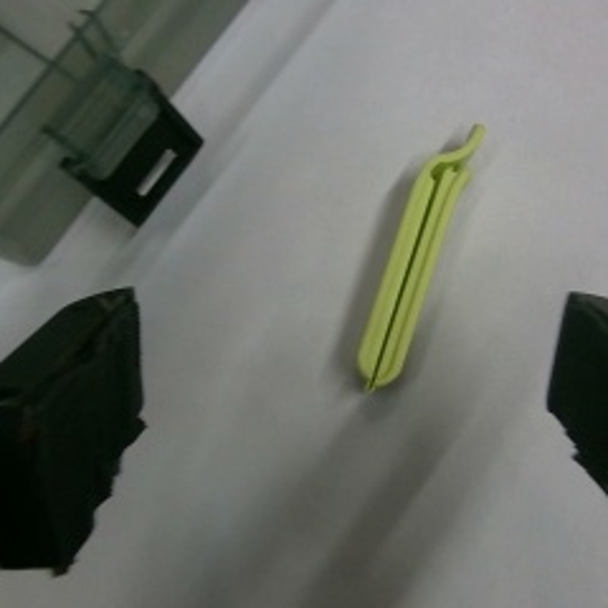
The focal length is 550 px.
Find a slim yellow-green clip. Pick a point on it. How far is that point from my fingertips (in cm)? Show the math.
Where the fingertips would meet: at (343, 341), depth: about 11.4 cm
Slim yellow-green clip: at (414, 272), depth: about 12.4 cm
Ahead = object depth - fingertip depth = 12.4 - 11.4 = 1.0 cm
Right of the fingertips: about 1.7 cm
Down from the fingertips: about -1.5 cm
Distance = sqrt(ahead^2 + right^2 + down^2) = sqrt(1.0^2 + 1.7^2 + (-1.5)^2) = 2.5 cm
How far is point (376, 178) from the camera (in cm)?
13.8
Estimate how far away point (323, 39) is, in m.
0.144
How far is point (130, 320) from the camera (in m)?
0.094
